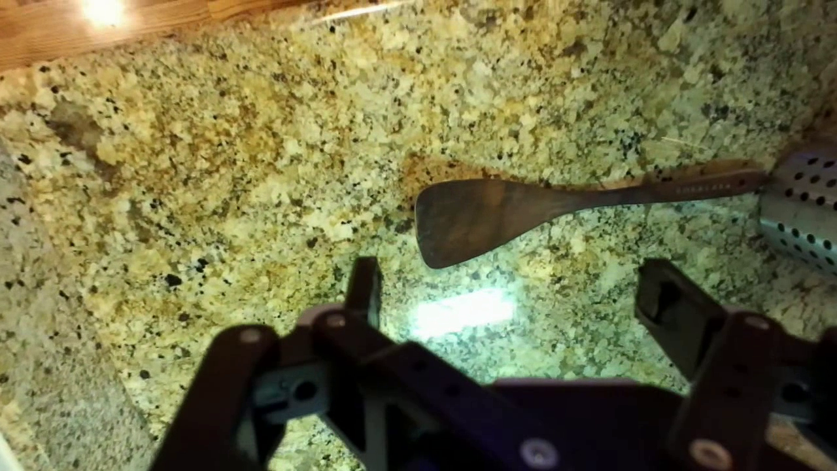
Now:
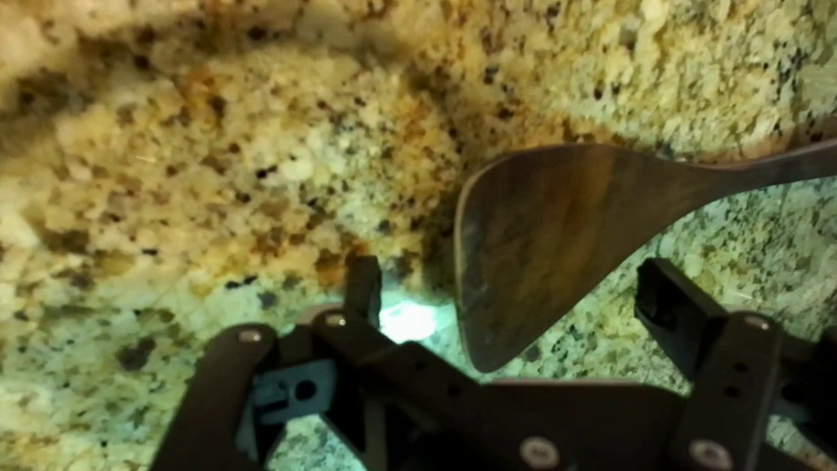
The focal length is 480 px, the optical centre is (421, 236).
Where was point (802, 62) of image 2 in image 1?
[641, 139]
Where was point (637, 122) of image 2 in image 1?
[525, 169]
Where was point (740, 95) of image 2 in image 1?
[594, 157]
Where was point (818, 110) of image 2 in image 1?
[663, 164]
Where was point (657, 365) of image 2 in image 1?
[560, 300]
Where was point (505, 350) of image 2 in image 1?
[443, 262]
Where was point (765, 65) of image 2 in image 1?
[610, 142]
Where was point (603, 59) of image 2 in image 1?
[501, 142]
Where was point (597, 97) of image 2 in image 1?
[500, 158]
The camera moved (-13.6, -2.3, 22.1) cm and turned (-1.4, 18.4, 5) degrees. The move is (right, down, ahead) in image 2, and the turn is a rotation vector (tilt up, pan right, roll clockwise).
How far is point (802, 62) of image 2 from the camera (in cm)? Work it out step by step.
Same point in image 1: (641, 139)
Lens distortion: small
Corrected for the turn = (641, 139) rotated by (1.4, -18.4, -5) degrees = (465, 124)
Parallax in x = 465 − 802 = -337 px
Pixels from centre = 465 − 421 = 44 px
Depth = (focal length × move right − pixels from centre × move ahead) ÷ parallax = (480 × (-13.6) − 44 × 22.1) ÷ (-337) = (-6528 − 972.4) ÷ (-337) = -7500.4 ÷ (-337) = 22.3 cm
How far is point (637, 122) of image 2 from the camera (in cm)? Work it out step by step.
Same point in image 1: (525, 169)
Lens distortion: small
Corrected for the turn = (525, 169) rotated by (1.4, -18.4, -5) degrees = (363, 156)
Parallax in x = 363 − 637 = -274 px
Pixels from centre = 363 − 421 = -58 px
Depth = (focal length × move right − pixels from centre × move ahead) ÷ parallax = (480 × (-13.6) − (-58) × 22.1) ÷ (-274) = (-6528 − (-1281.8)) ÷ (-274) = -5246.2 ÷ (-274) = 19.1 cm
